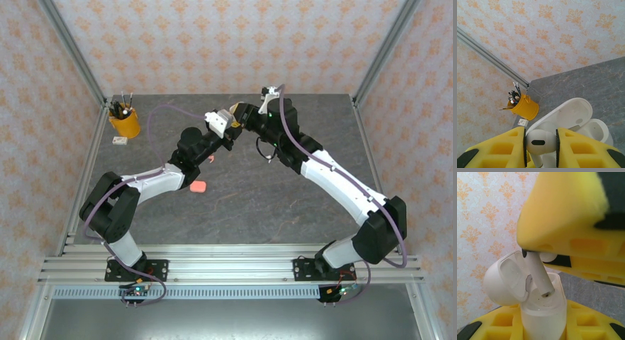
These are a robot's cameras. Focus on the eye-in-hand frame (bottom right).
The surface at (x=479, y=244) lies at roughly 0.436m from the camera.
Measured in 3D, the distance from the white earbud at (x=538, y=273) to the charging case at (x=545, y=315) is 0.017m.
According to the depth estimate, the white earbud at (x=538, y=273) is 0.058m from the camera.
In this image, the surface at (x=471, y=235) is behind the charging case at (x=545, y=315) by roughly 0.361m.
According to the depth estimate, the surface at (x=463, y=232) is 0.398m from the camera.
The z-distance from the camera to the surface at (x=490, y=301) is 0.500m.
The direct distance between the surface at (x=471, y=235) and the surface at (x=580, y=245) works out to 0.439m.
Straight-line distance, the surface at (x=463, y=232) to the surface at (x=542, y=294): 0.413m.
